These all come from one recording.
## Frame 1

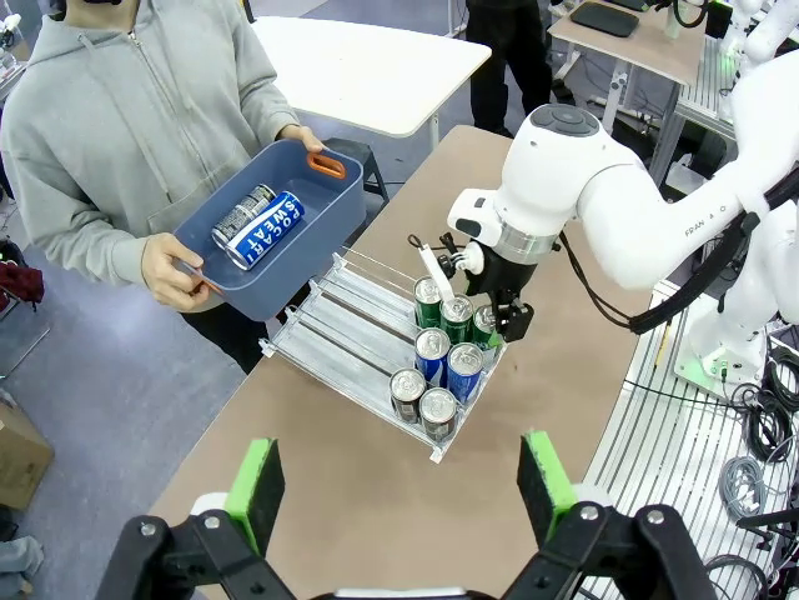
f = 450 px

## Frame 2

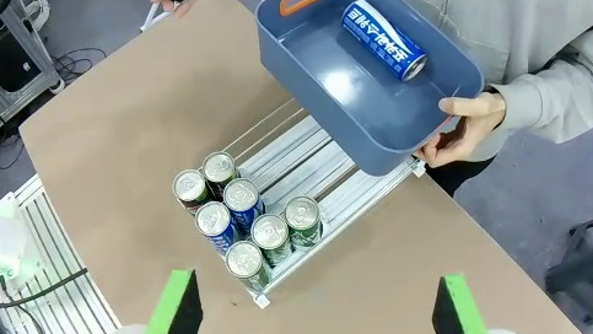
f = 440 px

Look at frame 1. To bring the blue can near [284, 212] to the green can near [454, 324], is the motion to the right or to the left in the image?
right
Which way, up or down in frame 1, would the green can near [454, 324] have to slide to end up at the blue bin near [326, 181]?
up
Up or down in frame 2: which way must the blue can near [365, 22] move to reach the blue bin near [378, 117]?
down
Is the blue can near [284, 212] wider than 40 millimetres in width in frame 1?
Yes
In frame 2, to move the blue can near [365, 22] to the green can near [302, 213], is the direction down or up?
down
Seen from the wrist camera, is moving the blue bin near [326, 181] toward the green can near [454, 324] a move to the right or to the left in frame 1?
right
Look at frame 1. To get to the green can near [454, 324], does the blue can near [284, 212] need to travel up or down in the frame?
down
